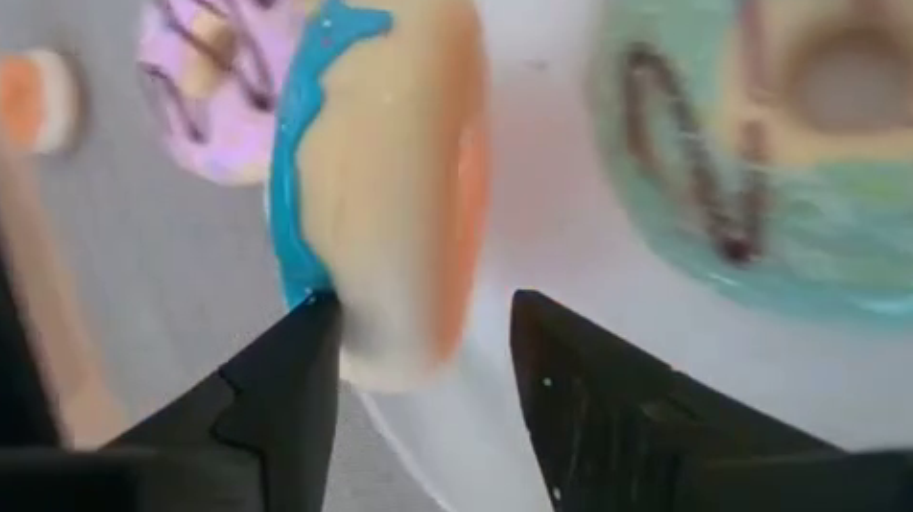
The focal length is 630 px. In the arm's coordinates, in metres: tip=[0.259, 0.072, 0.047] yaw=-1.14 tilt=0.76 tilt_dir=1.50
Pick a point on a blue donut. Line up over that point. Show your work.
Blue donut: pixel (380, 160)
Spot straight below the gripper: (440, 322)
Gap right in the image ~ -0.002 m
Gap up in the image ~ 0.027 m
Image right, in the arm's axes = (cos(yaw), sin(yaw)) = (cos(-1.14), sin(-1.14)) = (0.418, -0.909)
Image up, in the arm's axes = (-sin(yaw), cos(yaw)) = (0.909, 0.418)
Move = gap right * image right + gap up * image up = -0.002 * (0.418, -0.909) + 0.027 * (0.909, 0.418) = (0.024, 0.013) m
Target = tip + move = (0.259, 0.072) + (0.024, 0.013) = (0.283, 0.085) m
Length of the move = sqrt(0.024**2 + 0.013**2) = 0.027 m
Already lined up (within 0.02 m)? 0.027 >= 0.02, so no
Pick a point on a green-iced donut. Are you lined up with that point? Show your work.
Green-iced donut: pixel (814, 100)
Spot straight below the gripper: (440, 322)
Gap right in the image ~ 0.051 m
Gap up in the image ~ 0.037 m
Image right, in the arm's axes = (cos(yaw), sin(yaw)) = (cos(-1.14), sin(-1.14)) = (0.418, -0.909)
Image up, in the arm's axes = (-sin(yaw), cos(yaw)) = (0.909, 0.418)
Move = gap right * image right + gap up * image up = 0.051 * (0.418, -0.909) + 0.037 * (0.909, 0.418) = (0.055, -0.031) m
Target = tip + move = (0.259, 0.072) + (0.055, -0.031) = (0.314, 0.041) m
Length of the move = sqrt(0.055**2 + (-0.031)**2) = 0.063 m
Lined up (within 0.02 m)? 0.063 >= 0.02, so no
